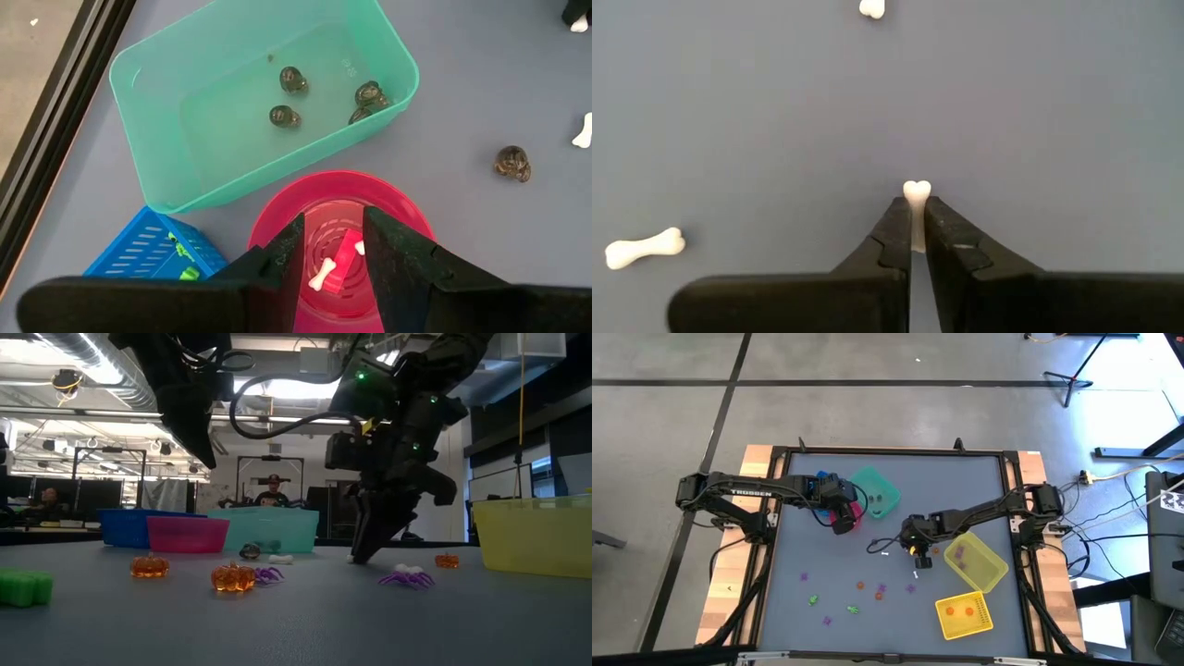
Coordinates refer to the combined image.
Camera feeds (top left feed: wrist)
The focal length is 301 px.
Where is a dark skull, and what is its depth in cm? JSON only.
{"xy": [512, 162], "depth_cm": 20.1}
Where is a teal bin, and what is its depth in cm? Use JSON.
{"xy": [166, 129], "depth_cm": 24.7}
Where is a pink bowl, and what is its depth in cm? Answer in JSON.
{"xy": [406, 208], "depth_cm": 18.4}
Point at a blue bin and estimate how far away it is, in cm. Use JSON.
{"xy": [152, 254], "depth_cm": 23.3}
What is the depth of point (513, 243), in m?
0.20
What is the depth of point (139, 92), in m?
0.23
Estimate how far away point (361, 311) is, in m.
0.21
